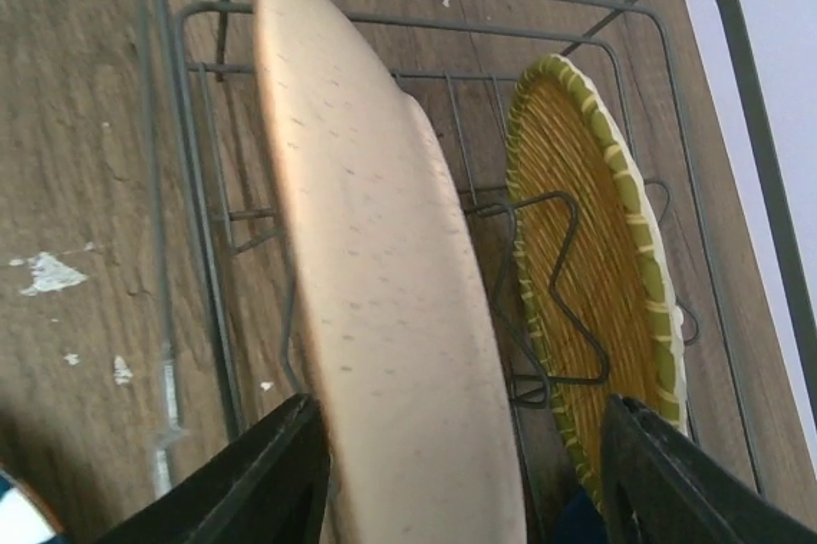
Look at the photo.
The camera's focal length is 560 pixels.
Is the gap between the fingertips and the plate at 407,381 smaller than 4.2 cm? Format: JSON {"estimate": true}
